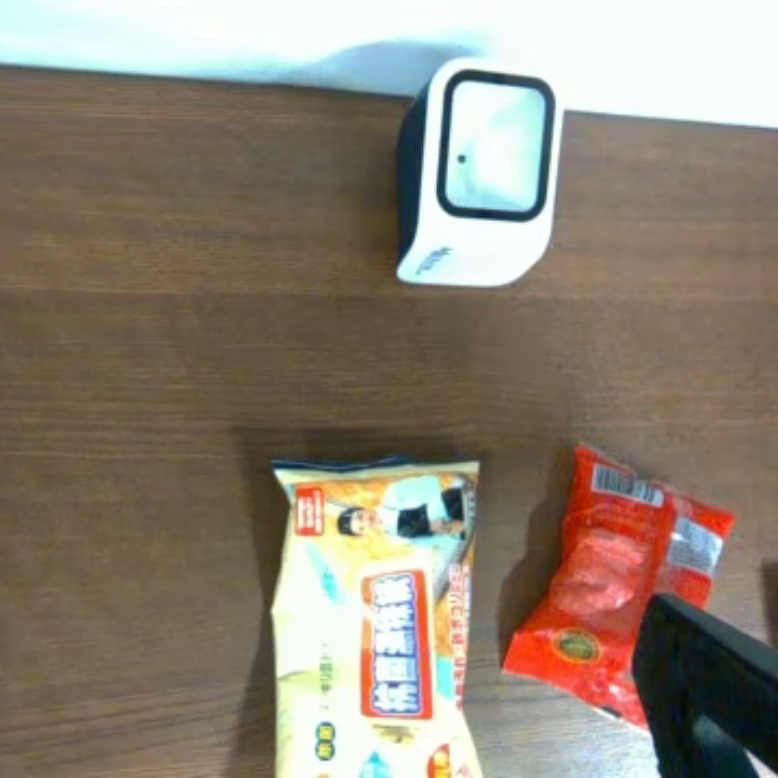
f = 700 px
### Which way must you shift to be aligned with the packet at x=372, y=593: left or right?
right

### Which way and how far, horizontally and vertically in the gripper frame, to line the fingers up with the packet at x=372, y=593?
right: 4.5 cm, down: 22.2 cm

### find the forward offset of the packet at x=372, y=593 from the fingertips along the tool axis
25.4 cm

